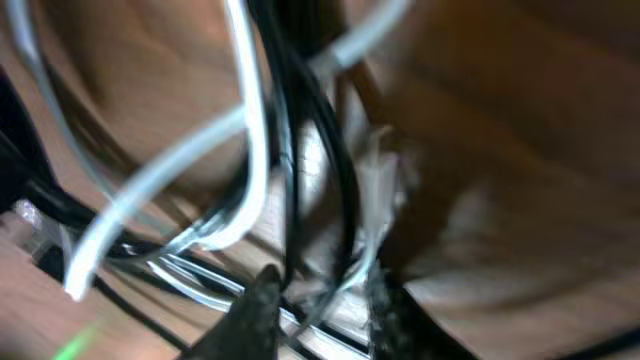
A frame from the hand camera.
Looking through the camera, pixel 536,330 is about 8.4 cm away.
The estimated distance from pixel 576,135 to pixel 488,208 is 2.2 cm.
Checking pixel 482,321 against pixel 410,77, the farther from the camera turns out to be pixel 482,321.
